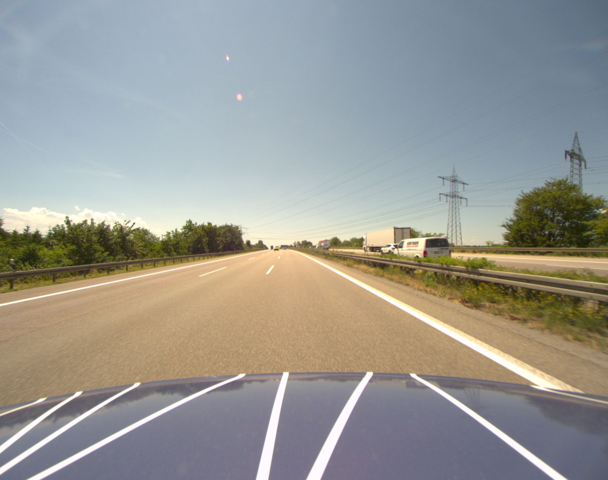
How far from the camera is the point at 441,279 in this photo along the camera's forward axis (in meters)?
9.01

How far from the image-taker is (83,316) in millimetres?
6048

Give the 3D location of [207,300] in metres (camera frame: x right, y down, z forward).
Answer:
(-3.12, 1.95, 7.62)

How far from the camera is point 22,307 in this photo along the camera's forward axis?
23.6 ft

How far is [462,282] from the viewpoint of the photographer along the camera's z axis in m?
8.32

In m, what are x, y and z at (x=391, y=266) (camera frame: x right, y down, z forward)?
(4.33, 1.34, 12.82)

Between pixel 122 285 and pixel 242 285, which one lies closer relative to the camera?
pixel 242 285

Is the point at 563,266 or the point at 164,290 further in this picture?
the point at 563,266

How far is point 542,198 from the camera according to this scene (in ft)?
93.5

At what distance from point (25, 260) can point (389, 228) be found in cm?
4168

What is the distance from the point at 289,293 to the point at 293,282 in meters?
2.49

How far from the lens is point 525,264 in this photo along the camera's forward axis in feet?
56.7

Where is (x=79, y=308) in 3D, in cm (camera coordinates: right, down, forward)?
(-680, 206, 690)

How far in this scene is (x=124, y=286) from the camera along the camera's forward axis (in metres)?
11.0

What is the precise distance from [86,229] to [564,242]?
1763 inches

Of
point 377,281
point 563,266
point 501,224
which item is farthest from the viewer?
point 501,224

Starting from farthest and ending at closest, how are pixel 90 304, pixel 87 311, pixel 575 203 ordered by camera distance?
pixel 575 203
pixel 90 304
pixel 87 311

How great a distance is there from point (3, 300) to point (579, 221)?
43268 millimetres

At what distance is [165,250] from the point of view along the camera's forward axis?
3294cm

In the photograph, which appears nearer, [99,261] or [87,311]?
[87,311]

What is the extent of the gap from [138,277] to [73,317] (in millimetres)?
9856

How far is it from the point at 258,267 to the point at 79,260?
44.3 feet

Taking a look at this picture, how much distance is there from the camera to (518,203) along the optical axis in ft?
109
